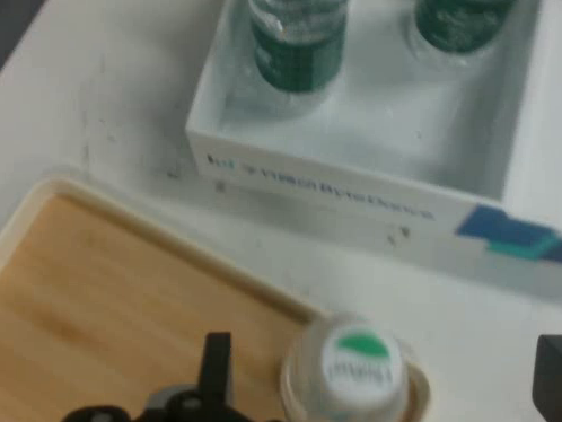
What distance is the surface at (510,309) from the camera at?
a. 79.9 cm
b. 142.5 cm
c. 44.8 cm
c
So how much further back is the surface at (78,71) than the surface at (464,394), then?
a. 14.6 cm
b. 7.1 cm
c. 29.8 cm
b
is the camera less than 20 cm away from the surface at (175,130)
a. No
b. Yes
a
Tell me the distance from the viewpoint to the surface at (159,245).
a. 23.7 cm
b. 46.0 cm
b
